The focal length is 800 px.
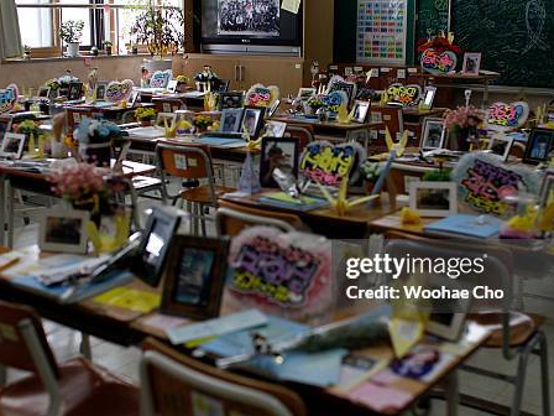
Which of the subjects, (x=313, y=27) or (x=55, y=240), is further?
(x=313, y=27)

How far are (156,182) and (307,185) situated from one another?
1691 mm

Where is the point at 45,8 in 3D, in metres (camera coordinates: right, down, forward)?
(-3.00, -2.58, 10.27)

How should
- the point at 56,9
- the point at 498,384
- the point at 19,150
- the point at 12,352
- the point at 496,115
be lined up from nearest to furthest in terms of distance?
1. the point at 12,352
2. the point at 498,384
3. the point at 19,150
4. the point at 496,115
5. the point at 56,9

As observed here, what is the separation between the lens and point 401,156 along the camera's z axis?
16.6 feet

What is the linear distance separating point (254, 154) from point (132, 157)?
141 inches

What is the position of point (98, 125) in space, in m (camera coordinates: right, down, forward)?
(-0.99, -0.45, 4.41)

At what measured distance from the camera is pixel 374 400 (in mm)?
1776

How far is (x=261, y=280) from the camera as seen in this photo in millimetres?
2358

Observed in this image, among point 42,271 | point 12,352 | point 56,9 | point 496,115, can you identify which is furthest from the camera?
point 56,9

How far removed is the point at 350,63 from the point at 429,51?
1927 mm

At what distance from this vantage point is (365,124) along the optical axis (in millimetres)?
7040

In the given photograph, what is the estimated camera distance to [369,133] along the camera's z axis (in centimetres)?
769

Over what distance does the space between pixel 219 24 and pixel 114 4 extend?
1.66m

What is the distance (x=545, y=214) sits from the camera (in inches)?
123

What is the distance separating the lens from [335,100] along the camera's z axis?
24.5 feet

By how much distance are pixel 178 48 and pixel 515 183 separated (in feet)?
30.5

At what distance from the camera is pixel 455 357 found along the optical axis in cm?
203

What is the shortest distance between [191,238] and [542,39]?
8.55m

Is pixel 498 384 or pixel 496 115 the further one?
pixel 496 115

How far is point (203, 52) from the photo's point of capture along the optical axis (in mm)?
12234

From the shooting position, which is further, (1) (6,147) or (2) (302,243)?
(1) (6,147)

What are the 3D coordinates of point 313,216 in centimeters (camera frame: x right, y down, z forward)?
(17, 4, 366)
